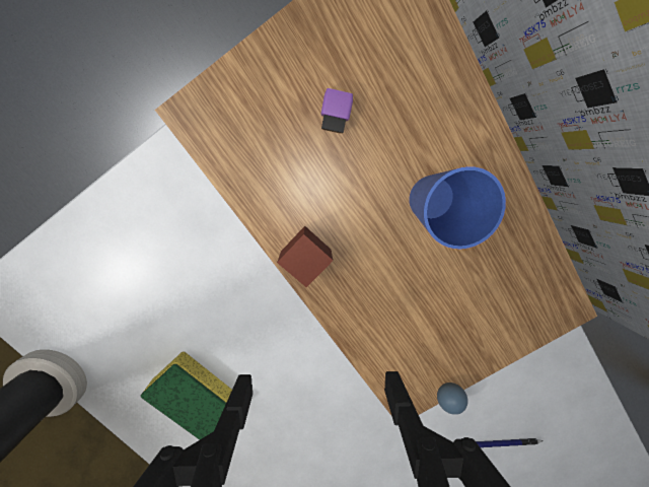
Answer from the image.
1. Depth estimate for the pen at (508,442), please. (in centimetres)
45.9
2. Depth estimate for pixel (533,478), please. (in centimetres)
48.9
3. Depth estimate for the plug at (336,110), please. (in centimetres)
31.3
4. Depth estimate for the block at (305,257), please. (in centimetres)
32.9
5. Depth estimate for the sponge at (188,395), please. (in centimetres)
38.6
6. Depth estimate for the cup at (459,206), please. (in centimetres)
34.3
